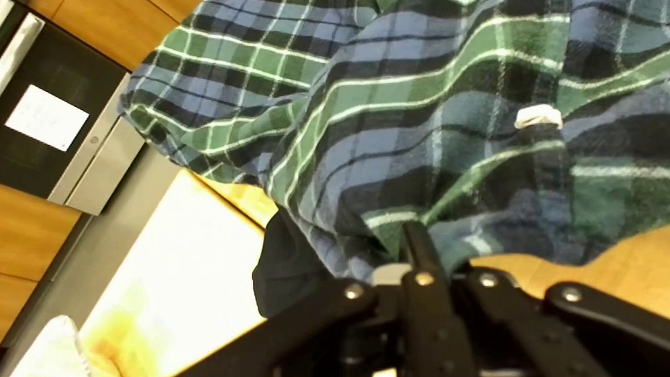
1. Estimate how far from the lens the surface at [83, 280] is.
105.8 inches
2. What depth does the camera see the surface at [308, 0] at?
20.2 inches
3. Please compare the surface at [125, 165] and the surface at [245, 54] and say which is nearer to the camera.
the surface at [245, 54]
